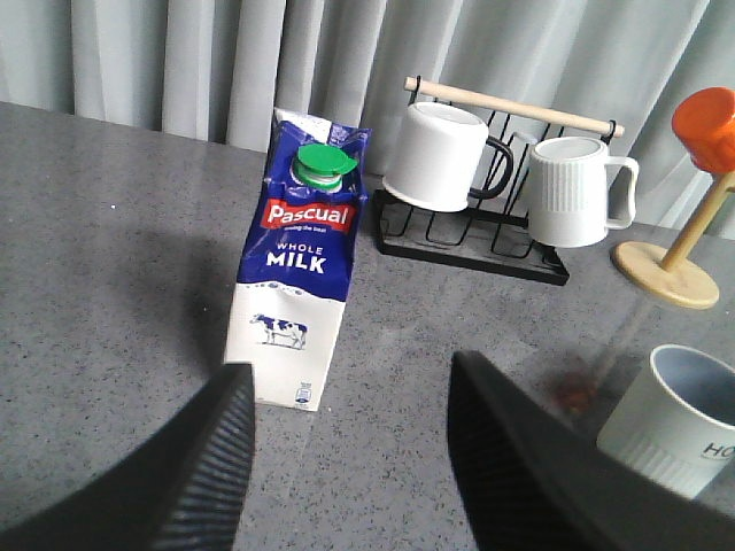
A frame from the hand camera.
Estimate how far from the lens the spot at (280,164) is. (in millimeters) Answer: 326 mm
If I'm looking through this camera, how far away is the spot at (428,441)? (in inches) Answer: 16.6 in
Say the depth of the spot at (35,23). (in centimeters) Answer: 67.9 cm
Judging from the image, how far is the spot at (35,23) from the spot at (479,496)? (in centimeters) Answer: 78.3 cm
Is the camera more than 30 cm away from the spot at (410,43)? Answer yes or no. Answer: Yes
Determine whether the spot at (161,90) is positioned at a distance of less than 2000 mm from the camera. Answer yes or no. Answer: Yes
